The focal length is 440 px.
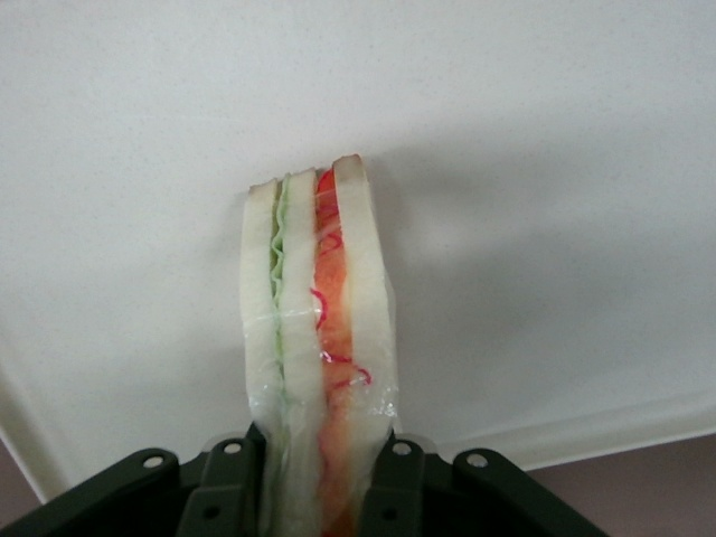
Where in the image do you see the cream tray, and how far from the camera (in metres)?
[537, 168], 0.184 metres

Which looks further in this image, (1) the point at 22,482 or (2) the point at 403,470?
(1) the point at 22,482

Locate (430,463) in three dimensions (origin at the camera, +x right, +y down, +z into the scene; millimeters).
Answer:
(19, 51, 117)

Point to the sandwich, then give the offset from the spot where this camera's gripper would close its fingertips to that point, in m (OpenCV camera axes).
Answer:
(319, 324), offset (0.001, -0.038, -0.042)

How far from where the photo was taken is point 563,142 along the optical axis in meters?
0.181

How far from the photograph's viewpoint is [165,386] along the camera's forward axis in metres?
0.216

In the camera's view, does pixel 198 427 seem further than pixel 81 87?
Yes

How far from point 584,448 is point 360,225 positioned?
0.614 feet

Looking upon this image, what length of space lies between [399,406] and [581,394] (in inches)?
3.73

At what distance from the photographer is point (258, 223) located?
0.143 metres

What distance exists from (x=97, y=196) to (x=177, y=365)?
0.281 feet

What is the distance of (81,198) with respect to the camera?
0.183 metres

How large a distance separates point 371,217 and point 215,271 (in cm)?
9.4

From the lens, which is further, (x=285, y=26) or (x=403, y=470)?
(x=285, y=26)

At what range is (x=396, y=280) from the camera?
0.200 metres

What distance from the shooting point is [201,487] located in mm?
97

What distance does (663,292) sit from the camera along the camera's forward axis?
0.206 metres

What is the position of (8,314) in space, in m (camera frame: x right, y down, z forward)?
(-0.163, 0.019, 0.199)

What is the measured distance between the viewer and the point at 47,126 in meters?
0.172
